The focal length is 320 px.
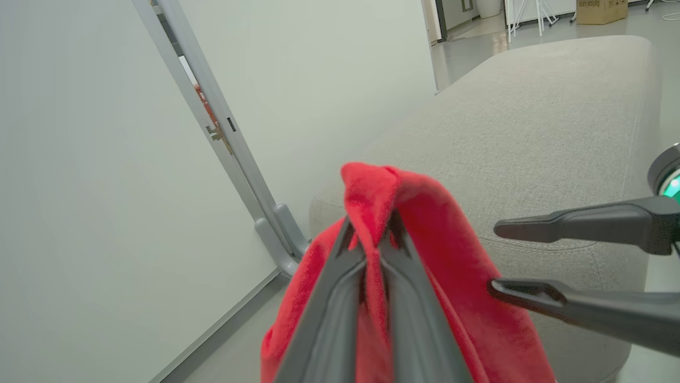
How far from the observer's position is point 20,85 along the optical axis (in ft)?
1.72

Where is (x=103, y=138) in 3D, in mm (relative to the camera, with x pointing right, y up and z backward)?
(-444, 100, -612)

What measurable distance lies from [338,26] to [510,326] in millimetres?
1009

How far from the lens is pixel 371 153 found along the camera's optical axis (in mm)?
673

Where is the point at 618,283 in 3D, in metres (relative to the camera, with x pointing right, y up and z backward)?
(0.308, -0.103, -0.318)

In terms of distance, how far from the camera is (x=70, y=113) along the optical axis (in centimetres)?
57.5

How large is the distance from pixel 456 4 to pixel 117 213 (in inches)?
185.46

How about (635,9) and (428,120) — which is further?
(635,9)

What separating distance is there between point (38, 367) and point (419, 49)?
1.43 m

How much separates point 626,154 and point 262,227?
77.0 centimetres

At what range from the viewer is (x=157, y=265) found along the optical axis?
698mm

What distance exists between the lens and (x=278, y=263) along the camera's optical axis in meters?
0.90

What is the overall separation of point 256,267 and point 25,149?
1.712 feet

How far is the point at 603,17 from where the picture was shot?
7.868 ft

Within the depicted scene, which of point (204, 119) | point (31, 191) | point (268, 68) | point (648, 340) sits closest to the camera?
point (648, 340)

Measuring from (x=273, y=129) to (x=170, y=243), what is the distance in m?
0.37

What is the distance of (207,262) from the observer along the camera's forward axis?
0.78 m

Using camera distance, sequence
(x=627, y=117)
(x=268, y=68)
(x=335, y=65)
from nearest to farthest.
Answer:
1. (x=627, y=117)
2. (x=268, y=68)
3. (x=335, y=65)

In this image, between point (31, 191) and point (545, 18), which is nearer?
point (31, 191)

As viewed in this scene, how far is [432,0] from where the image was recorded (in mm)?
3737

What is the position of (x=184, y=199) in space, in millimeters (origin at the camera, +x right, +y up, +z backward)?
(-344, -19, -724)

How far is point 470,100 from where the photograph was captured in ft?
2.42

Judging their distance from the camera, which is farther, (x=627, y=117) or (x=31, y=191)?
(x=31, y=191)
